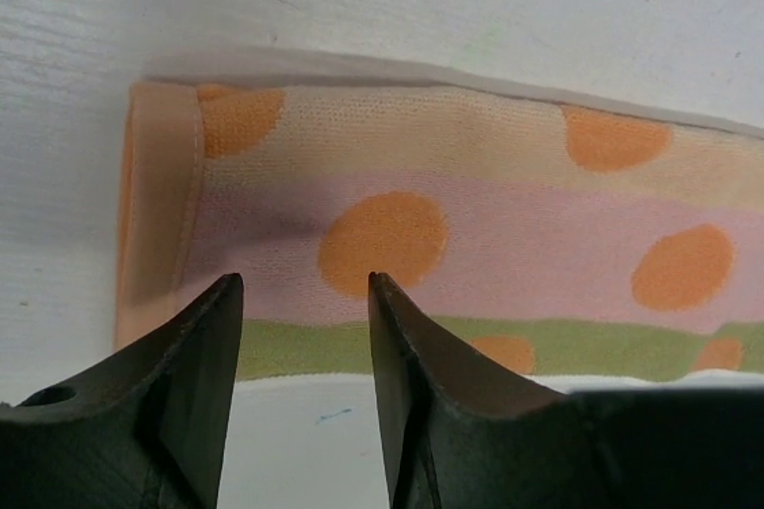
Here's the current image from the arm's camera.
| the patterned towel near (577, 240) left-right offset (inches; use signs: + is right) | +4.0 |
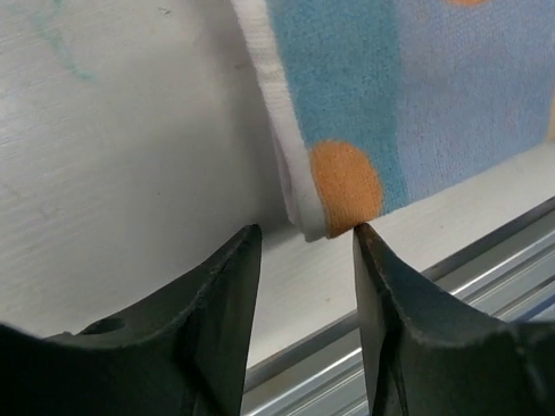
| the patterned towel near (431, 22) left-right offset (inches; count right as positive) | +1.5 |
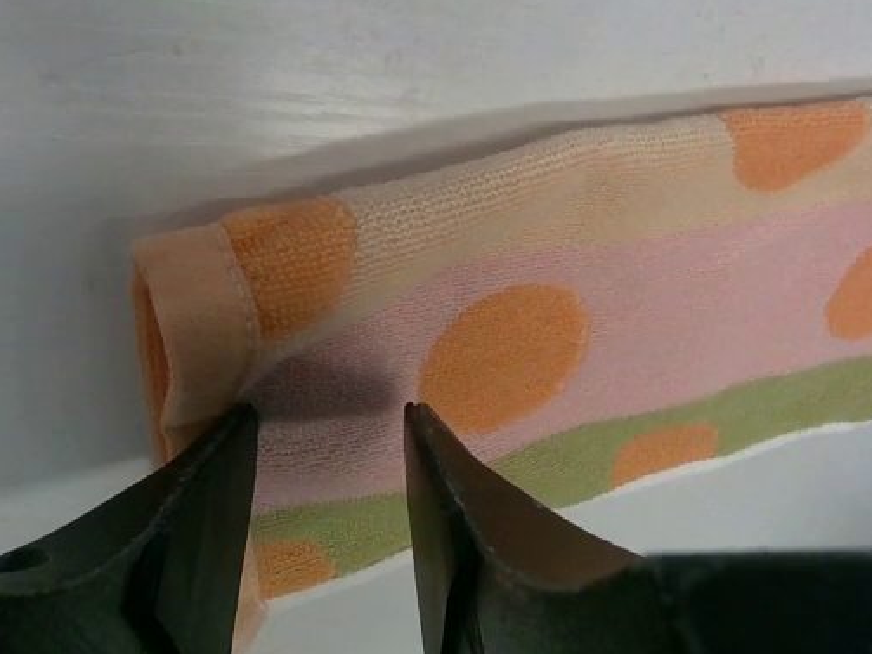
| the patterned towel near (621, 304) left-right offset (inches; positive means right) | +2.9 |
